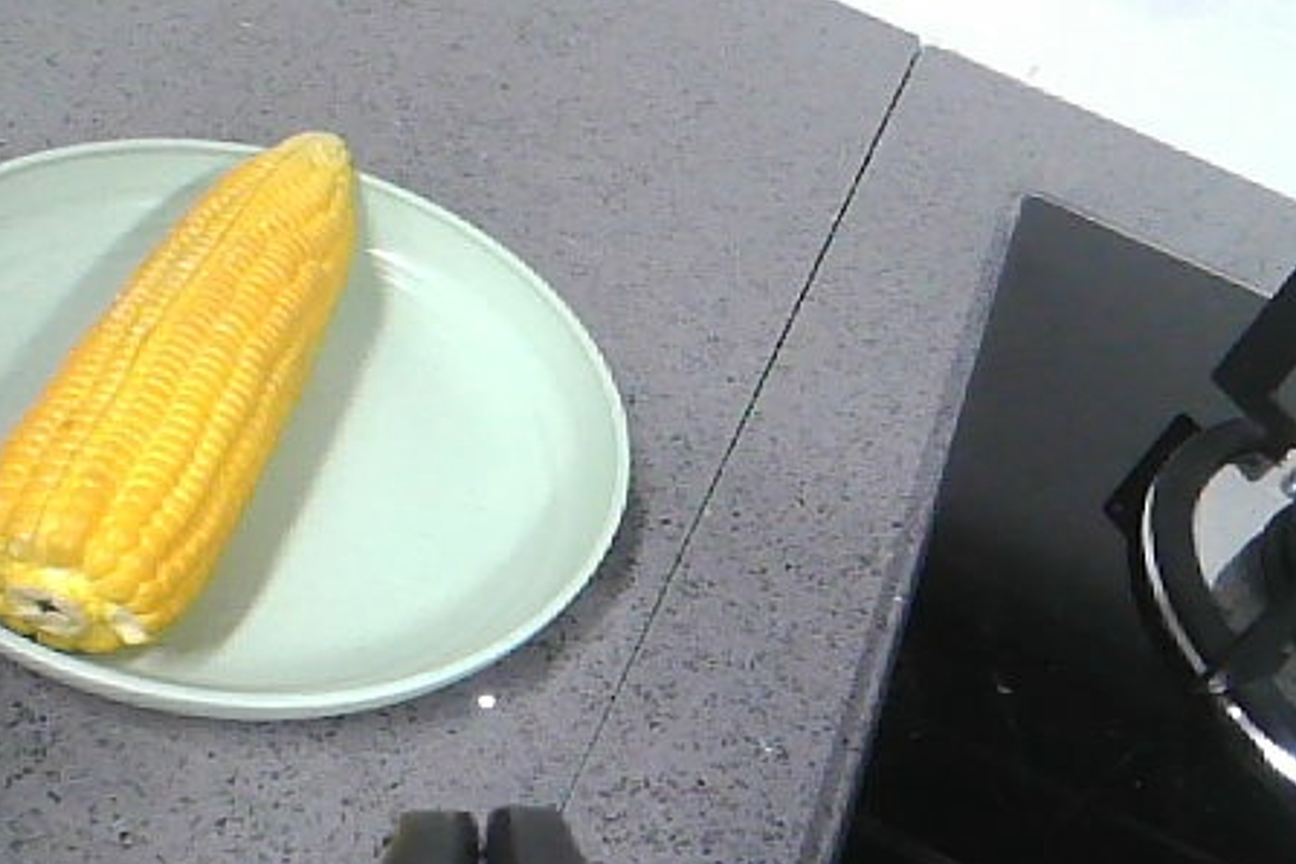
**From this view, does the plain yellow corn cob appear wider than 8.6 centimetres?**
nope

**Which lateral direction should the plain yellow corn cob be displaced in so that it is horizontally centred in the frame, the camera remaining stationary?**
right

